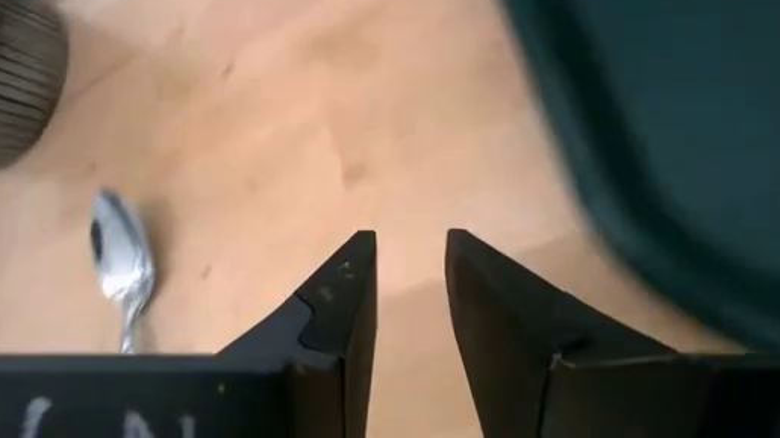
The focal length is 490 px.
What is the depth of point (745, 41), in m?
0.140
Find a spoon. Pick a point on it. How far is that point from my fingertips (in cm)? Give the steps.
Where the fingertips would meet: at (407, 256), depth ≈ 11.0 cm
Spoon: at (123, 264), depth ≈ 22.1 cm
Forward = object depth - fingertip depth = 22.1 - 11.0 = 11.1 cm
Right of the fingertips ≈ -11.8 cm
Down from the fingertips ≈ 2.3 cm
Total distance = √(forward² + right² + down²) = √(11.1² + (-11.8)² + 2.3²) = 16.4 cm
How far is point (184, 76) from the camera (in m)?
0.240
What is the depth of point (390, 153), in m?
0.181
